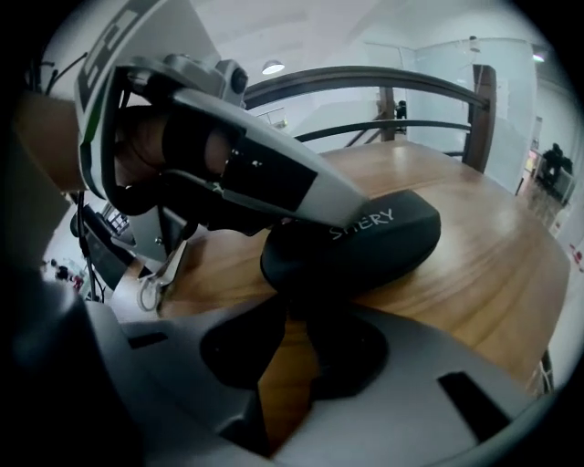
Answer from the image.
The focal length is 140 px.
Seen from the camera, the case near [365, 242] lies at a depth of 8 centimeters.
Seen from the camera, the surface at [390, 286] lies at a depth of 9 centimeters.
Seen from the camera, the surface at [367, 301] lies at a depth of 9 centimeters.
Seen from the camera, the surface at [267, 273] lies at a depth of 9 centimeters.
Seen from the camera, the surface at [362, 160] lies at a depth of 30 centimeters.
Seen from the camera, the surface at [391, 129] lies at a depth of 143 centimeters.
